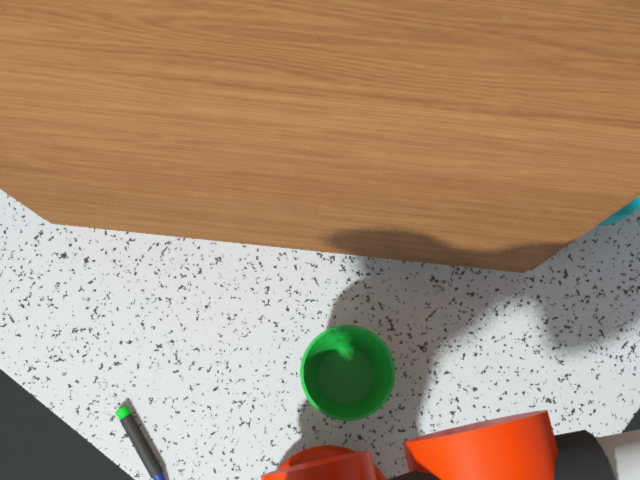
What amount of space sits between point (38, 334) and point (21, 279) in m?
0.06

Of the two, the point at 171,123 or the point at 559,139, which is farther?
the point at 171,123

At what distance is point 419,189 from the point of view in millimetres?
664

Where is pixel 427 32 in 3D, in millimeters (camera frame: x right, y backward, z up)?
(57, -498, 109)

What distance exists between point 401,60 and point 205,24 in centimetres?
10.5

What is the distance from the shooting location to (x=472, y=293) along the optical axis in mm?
956

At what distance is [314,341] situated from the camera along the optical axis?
87.0 cm

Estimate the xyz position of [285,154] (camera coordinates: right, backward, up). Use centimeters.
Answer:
(-2.2, -61.1, 5.5)

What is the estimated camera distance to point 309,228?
84.8 centimetres

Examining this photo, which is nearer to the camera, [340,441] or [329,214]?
[329,214]

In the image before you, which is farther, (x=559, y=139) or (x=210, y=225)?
(x=210, y=225)

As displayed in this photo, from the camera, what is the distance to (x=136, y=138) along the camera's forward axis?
0.61 m

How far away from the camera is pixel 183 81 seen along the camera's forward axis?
1.619 feet

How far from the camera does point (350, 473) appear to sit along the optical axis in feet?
2.59

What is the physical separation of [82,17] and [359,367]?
0.53 meters

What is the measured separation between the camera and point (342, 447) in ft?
2.96

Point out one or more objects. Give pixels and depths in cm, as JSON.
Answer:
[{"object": "marker", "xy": [140, 443], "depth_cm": 91.7}]

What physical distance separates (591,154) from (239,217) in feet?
1.22
